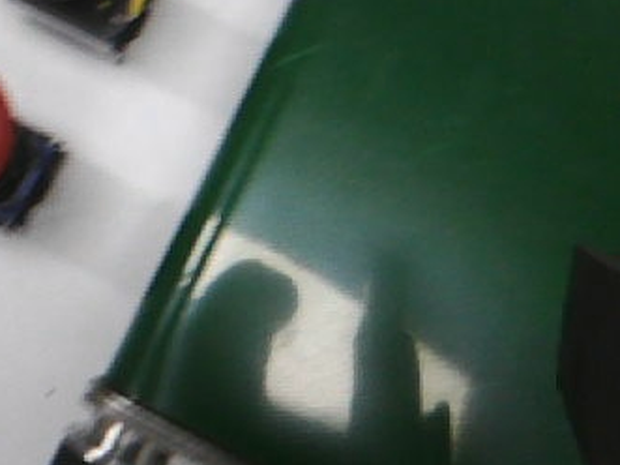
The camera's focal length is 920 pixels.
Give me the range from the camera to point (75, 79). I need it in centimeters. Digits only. 27.3
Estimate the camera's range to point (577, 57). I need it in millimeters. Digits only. 212
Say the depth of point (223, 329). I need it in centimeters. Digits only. 20.2
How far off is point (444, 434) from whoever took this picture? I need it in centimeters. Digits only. 20.5
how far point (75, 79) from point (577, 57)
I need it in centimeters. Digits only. 14.6
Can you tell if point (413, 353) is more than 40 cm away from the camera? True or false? False.
